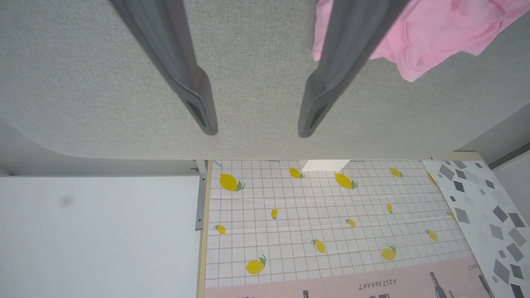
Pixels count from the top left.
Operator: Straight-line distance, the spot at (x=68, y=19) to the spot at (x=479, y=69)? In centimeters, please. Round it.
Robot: 55 cm.
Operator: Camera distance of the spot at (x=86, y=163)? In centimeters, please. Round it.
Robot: 93 cm.
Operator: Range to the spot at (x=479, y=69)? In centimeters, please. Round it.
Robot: 30 cm.
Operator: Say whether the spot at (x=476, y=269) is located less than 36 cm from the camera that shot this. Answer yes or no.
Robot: No.
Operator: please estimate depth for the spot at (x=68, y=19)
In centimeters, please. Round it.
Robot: 20 cm.
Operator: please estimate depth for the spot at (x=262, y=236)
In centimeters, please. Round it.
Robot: 78 cm.
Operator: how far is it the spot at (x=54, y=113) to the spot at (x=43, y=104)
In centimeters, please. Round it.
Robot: 2 cm.
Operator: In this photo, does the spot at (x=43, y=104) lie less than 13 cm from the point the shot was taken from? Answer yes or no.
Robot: No.
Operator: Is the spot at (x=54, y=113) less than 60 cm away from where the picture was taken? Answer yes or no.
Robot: Yes.
